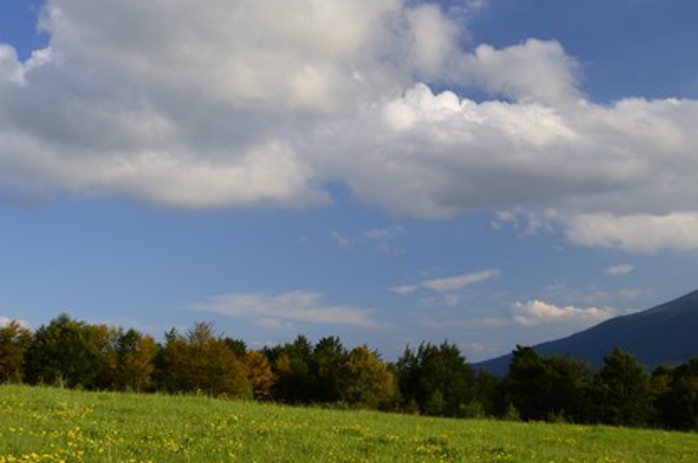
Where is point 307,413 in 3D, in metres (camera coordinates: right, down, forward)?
(-1.62, 6.90, 26.95)

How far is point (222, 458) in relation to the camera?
12765 millimetres

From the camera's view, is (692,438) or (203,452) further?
(692,438)

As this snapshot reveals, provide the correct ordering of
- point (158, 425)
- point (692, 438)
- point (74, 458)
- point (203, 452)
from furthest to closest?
point (692, 438) → point (158, 425) → point (203, 452) → point (74, 458)

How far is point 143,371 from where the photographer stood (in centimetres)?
7671

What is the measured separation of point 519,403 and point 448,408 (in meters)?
9.09

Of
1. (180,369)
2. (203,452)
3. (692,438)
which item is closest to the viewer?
(203,452)

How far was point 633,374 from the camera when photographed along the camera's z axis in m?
73.3

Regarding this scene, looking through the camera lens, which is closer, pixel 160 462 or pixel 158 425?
pixel 160 462

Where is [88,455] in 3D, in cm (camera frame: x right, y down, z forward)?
(-436, 376, 1153)

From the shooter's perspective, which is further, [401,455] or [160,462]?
[401,455]

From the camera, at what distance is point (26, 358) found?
2993 inches

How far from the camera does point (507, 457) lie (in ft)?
54.1

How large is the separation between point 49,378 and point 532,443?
2466 inches

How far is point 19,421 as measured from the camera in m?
15.6

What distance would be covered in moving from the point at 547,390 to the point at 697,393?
13.3 m

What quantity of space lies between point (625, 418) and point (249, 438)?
6340cm

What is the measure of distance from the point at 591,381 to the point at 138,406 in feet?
205

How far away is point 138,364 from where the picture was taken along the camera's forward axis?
76607 mm

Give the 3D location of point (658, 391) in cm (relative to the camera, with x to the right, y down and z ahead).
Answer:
(2998, 1595, 7431)

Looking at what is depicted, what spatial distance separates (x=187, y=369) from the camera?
72735 millimetres

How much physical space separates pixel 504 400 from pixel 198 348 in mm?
33990

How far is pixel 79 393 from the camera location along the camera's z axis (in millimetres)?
26387
